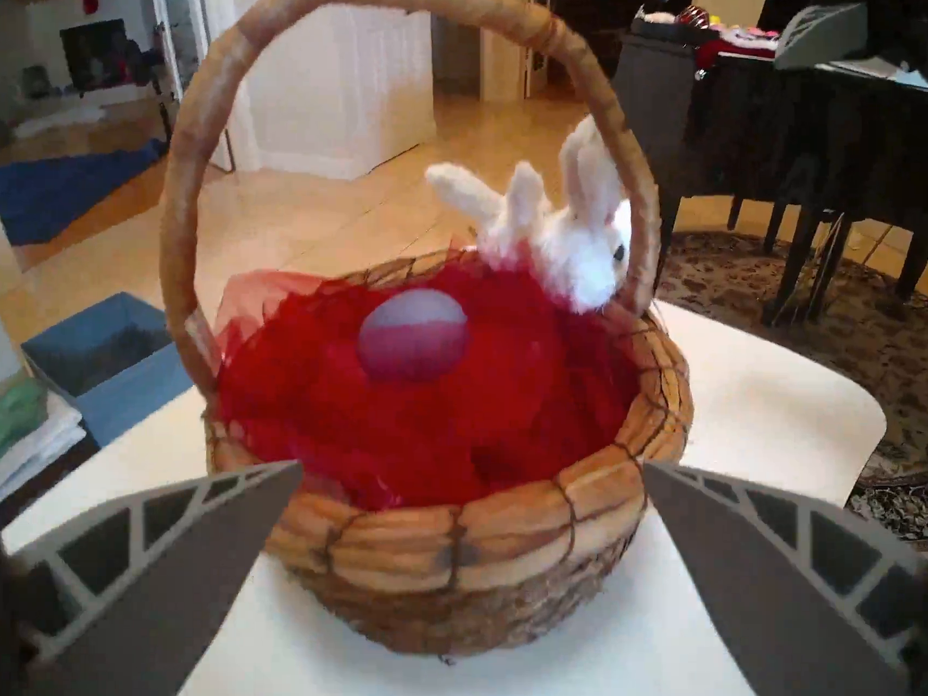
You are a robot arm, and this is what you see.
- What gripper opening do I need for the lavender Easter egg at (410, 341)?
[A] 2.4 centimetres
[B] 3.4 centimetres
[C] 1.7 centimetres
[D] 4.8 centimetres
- D
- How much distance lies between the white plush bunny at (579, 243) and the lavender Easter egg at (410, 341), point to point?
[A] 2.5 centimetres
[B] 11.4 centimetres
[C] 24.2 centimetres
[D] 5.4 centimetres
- B
